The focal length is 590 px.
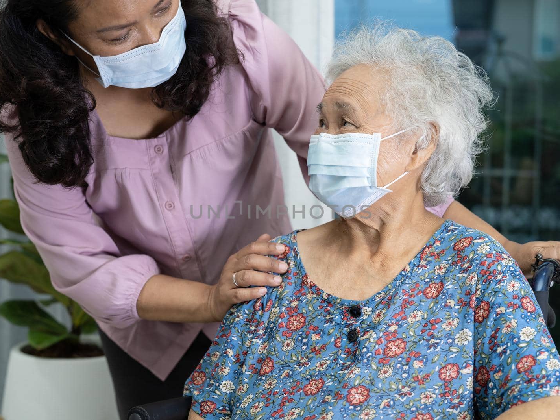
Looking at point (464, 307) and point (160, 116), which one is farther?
point (160, 116)

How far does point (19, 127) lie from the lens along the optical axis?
1.48 meters

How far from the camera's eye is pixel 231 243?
1773 mm

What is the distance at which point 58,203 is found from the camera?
157cm

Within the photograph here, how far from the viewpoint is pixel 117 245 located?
1.76m

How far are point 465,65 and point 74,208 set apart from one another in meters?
1.09

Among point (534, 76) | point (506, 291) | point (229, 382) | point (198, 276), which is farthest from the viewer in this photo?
point (534, 76)

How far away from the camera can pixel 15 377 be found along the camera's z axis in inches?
95.0

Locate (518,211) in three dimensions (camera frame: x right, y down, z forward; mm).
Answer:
(1161, 8, 2857)

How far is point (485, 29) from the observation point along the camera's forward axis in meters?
2.77

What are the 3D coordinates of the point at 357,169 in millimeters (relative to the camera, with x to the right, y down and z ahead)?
(178, -94, 1349)

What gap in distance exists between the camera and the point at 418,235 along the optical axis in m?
1.42

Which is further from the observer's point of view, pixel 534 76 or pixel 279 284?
pixel 534 76

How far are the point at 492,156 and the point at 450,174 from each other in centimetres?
152

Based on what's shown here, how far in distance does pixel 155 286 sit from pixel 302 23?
1461 mm

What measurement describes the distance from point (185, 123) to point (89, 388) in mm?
1351

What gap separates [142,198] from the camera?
160 cm

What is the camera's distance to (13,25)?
53.7 inches

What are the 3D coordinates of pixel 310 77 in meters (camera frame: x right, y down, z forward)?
(0.09, -0.37, 1.66)

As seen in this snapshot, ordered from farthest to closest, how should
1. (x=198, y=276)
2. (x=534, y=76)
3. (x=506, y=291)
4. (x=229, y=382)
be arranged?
(x=534, y=76) > (x=198, y=276) > (x=229, y=382) > (x=506, y=291)

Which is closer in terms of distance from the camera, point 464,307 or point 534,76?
point 464,307

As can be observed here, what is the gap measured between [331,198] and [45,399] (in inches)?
65.0

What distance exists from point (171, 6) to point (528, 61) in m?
1.99
